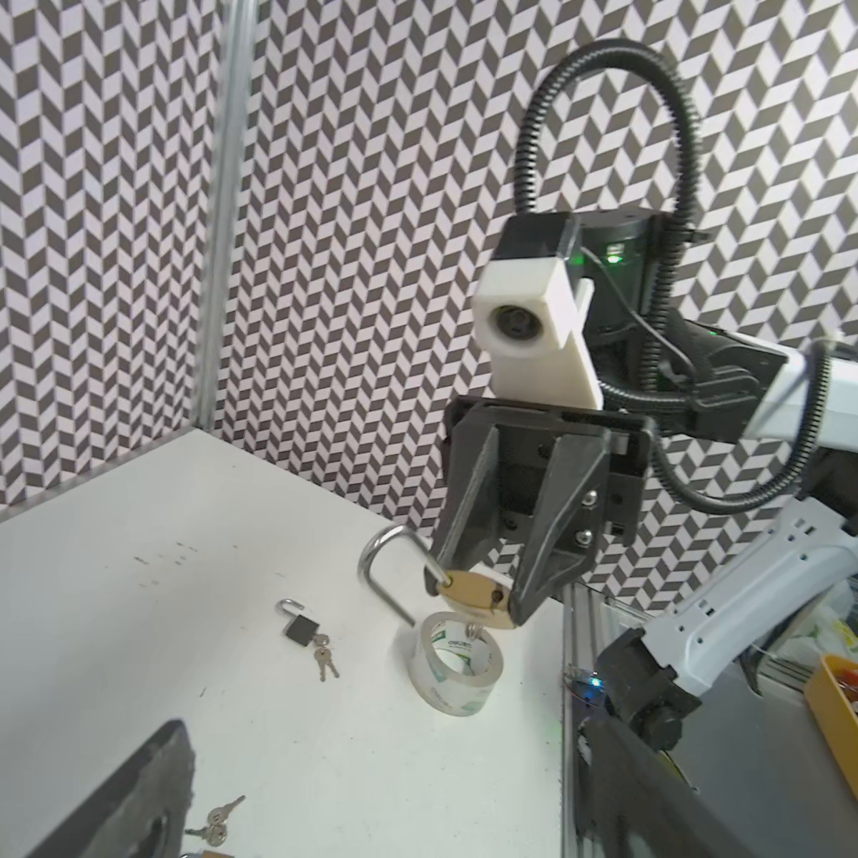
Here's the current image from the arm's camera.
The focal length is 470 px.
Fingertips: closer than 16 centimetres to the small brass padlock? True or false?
true

